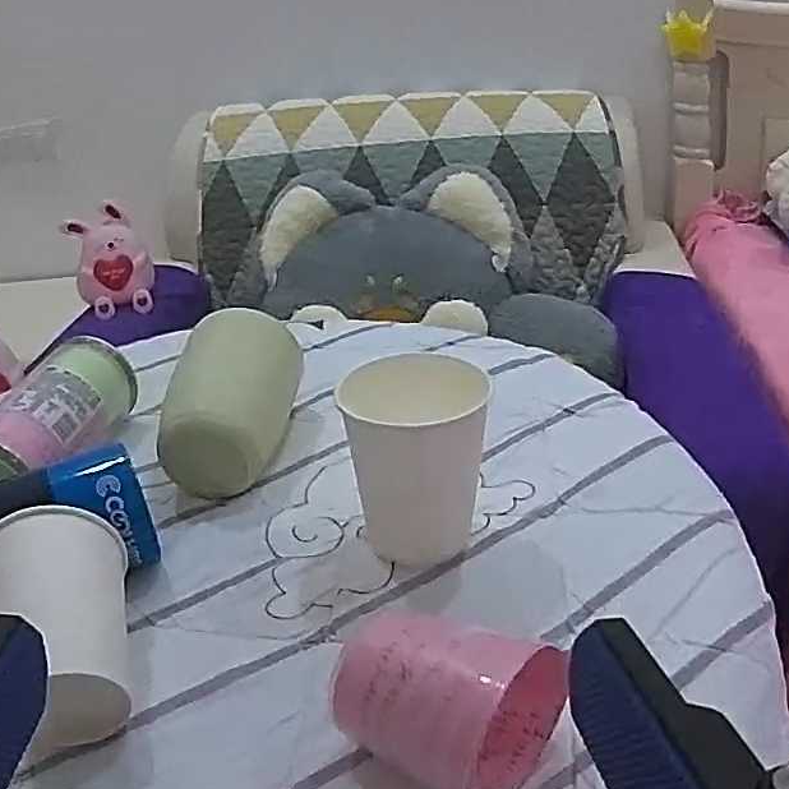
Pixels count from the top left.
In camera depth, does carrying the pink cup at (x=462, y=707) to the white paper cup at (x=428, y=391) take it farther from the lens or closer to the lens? farther
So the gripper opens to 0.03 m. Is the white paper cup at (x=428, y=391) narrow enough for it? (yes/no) no
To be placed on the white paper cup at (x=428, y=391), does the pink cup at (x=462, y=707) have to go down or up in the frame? up
